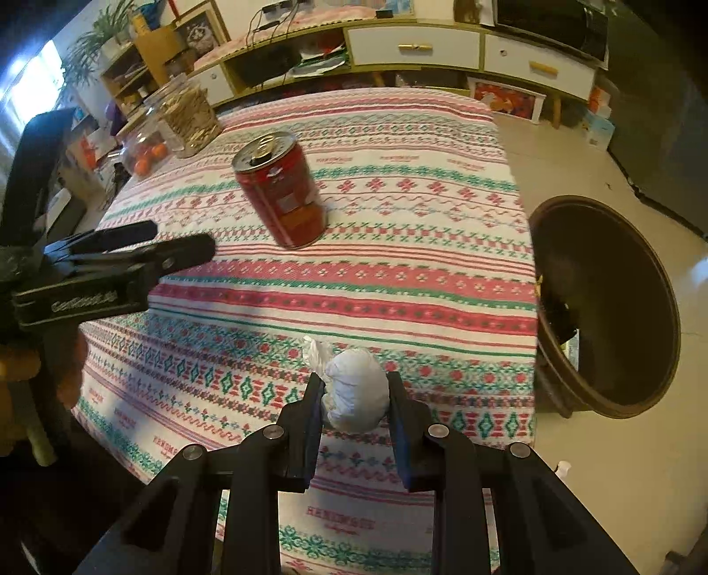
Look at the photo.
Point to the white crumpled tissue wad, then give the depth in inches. (x=354, y=389), 3.7 in
